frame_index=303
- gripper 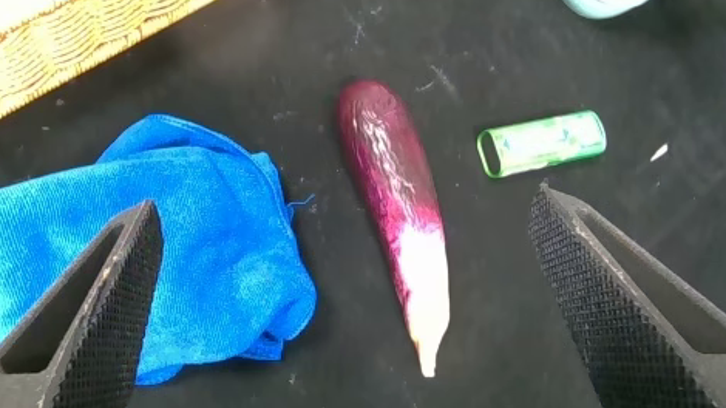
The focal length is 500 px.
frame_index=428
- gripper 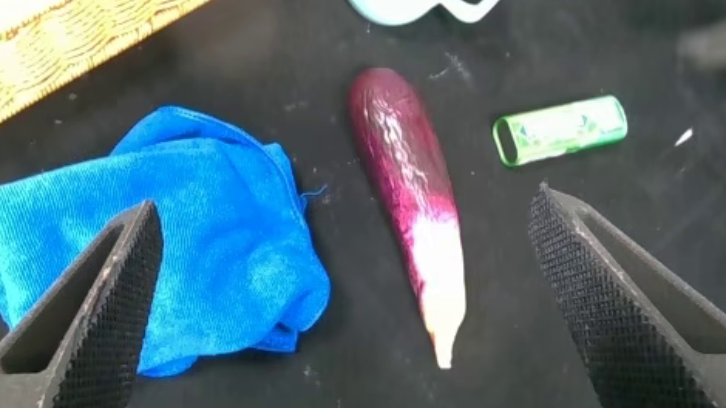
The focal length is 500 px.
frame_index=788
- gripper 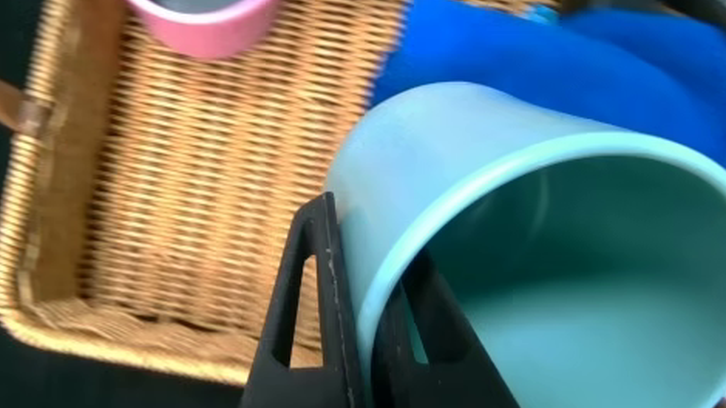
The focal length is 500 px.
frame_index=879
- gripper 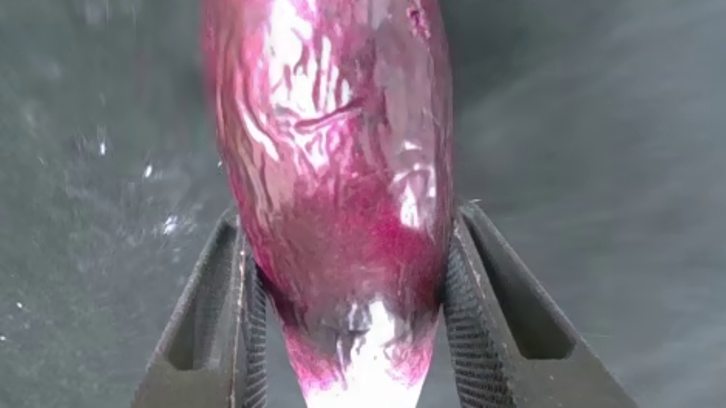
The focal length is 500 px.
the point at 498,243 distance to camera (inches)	4.0
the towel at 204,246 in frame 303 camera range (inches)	9.2
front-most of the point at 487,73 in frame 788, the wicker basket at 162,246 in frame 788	point at 487,73 in frame 788
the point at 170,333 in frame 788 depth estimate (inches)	9.2
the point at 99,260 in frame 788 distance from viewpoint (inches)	10.1
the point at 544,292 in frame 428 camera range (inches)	12.5
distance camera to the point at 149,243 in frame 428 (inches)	4.2
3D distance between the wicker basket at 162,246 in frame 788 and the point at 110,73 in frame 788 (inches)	3.9
